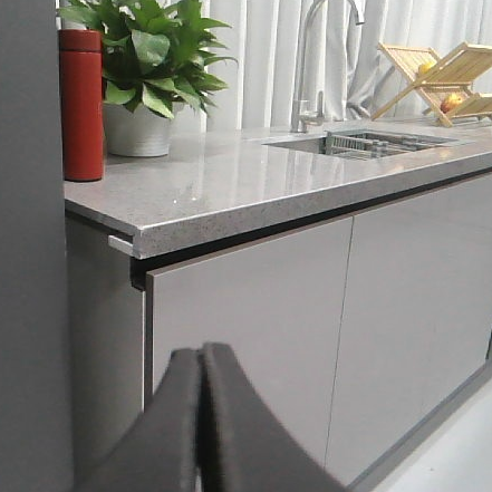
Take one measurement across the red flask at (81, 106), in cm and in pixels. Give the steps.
Physical size: about 23.6 cm
Endpoints: (79, 30), (83, 179)
Apparent size = sqrt((83 - 79)^2 + (179 - 30)^2) = 149 px
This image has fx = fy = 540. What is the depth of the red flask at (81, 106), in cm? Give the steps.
Distance = focal length * physical size / apparent size = 540 * 23.6 / 149 = 85.5 cm
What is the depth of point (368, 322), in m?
1.181
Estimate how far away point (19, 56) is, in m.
0.571
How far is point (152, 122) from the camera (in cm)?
116.3
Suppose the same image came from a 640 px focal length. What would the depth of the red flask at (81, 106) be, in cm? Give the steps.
Distance = focal length * physical size / apparent size = 640 * 23.6 / 149 = 101.4 cm
